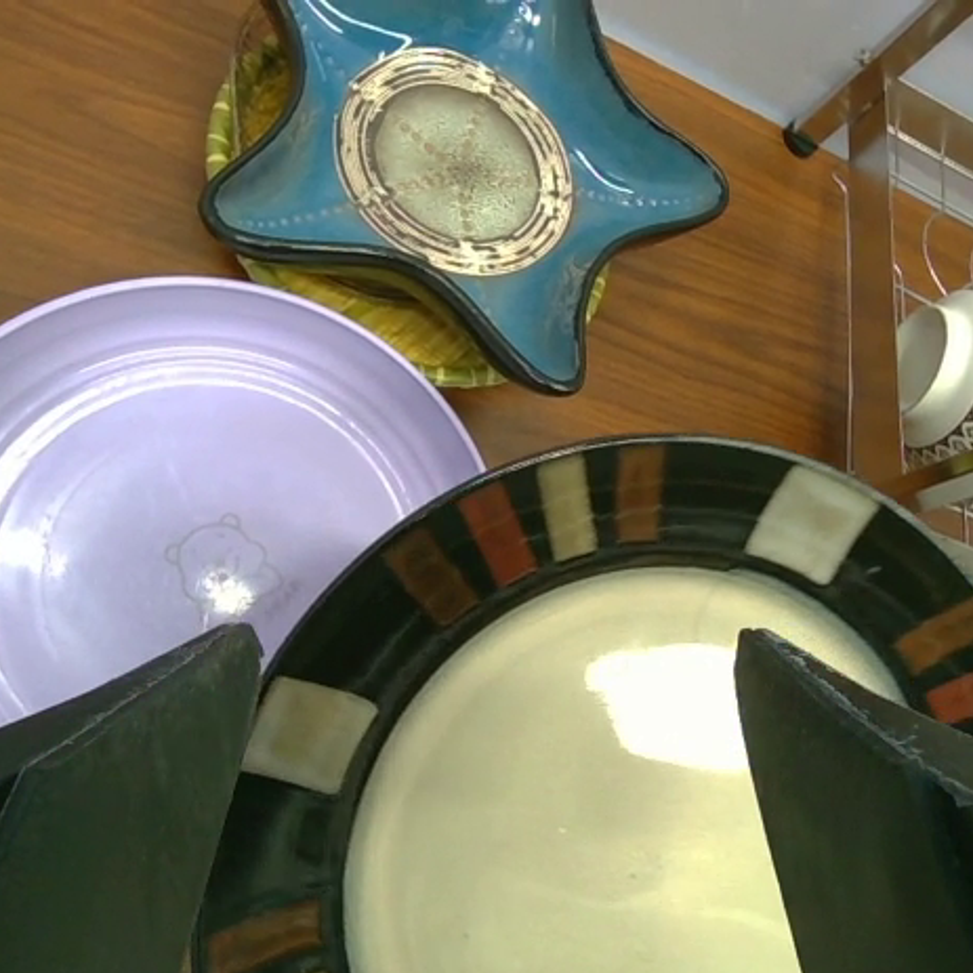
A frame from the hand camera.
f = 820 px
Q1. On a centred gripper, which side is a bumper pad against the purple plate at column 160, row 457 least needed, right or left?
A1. right

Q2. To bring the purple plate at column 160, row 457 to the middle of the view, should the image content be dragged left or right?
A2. right

